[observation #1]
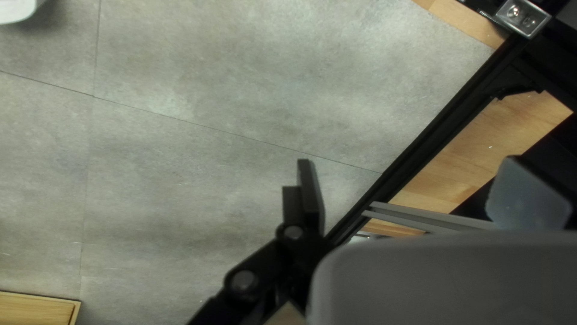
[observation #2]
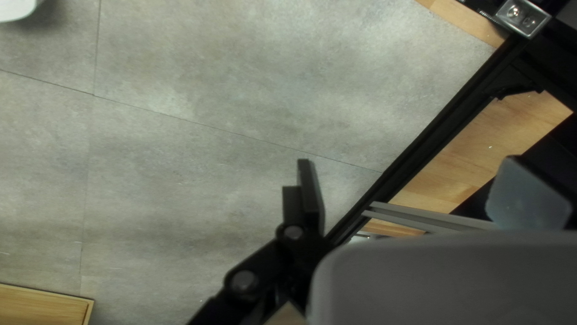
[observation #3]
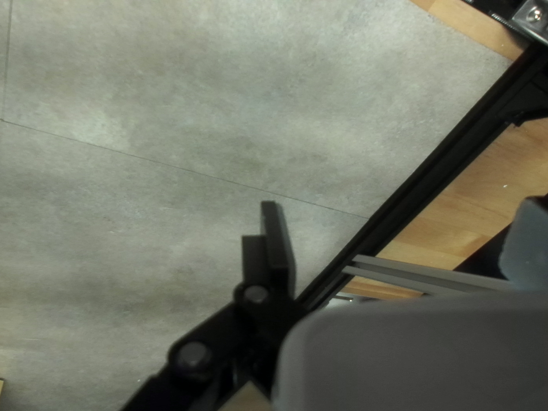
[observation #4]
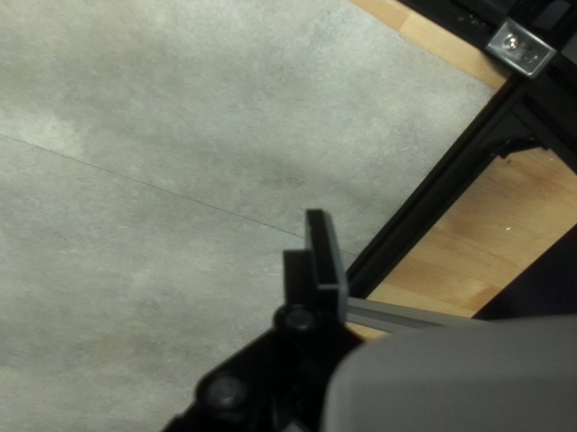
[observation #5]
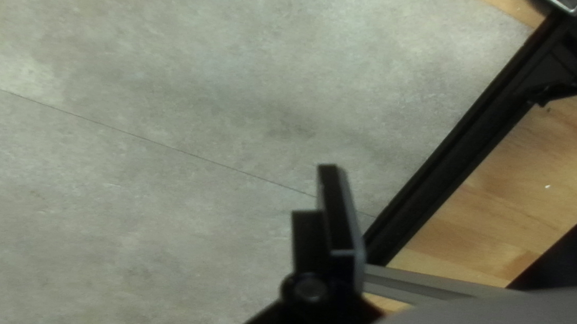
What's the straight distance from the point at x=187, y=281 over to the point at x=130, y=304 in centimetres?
5.3 cm
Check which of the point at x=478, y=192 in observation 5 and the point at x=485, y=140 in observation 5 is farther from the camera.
Probably the point at x=478, y=192 in observation 5.
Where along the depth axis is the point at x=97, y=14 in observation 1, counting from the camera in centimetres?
Depth: 22.5 cm.
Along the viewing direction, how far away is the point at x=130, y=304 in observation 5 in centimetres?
44.1 cm, roughly.
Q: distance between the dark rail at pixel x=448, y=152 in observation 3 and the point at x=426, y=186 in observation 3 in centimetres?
That's roughly 3.3 cm.
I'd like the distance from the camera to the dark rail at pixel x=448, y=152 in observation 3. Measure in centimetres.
It's about 33.1 cm away.
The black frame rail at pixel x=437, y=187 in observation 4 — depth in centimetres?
34.9 cm or so.
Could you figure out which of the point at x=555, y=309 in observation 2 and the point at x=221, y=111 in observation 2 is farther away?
the point at x=221, y=111 in observation 2
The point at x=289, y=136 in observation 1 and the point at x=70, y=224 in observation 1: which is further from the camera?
Looks like the point at x=70, y=224 in observation 1.
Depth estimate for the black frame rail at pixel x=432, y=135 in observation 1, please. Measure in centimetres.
Approximately 33.2 cm.
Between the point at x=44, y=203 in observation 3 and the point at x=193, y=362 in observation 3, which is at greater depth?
The point at x=44, y=203 in observation 3 sits farther back.
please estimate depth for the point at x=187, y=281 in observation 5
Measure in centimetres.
Somewhere near 42.9 cm.
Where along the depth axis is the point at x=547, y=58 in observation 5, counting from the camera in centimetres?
The point at x=547, y=58 in observation 5 sits about 30.6 cm away.
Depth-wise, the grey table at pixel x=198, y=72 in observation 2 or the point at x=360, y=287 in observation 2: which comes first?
Pretty sure it's the point at x=360, y=287 in observation 2.
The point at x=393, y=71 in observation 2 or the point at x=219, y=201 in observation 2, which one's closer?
The closer one is the point at x=393, y=71 in observation 2.
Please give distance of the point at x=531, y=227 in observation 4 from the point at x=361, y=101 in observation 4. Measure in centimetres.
About 19.8 cm apart.
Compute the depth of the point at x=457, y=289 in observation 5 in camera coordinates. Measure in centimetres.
The point at x=457, y=289 in observation 5 sits about 30.9 cm away.
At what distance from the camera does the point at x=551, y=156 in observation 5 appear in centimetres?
38.2 cm from the camera.
